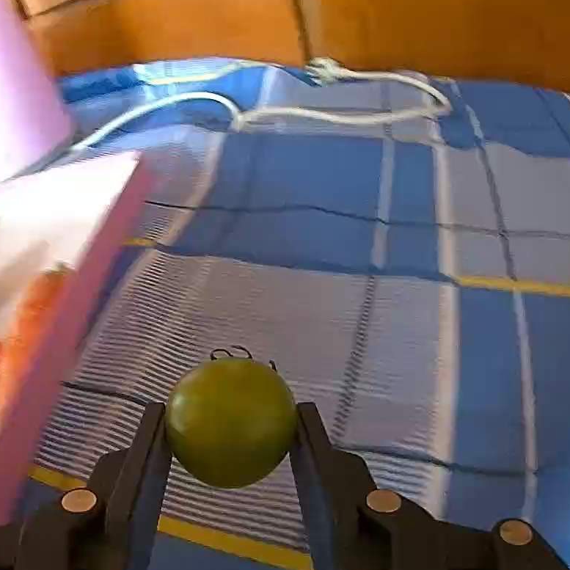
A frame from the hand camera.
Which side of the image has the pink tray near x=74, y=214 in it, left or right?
Left.
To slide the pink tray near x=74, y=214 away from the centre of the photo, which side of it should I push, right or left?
Right.
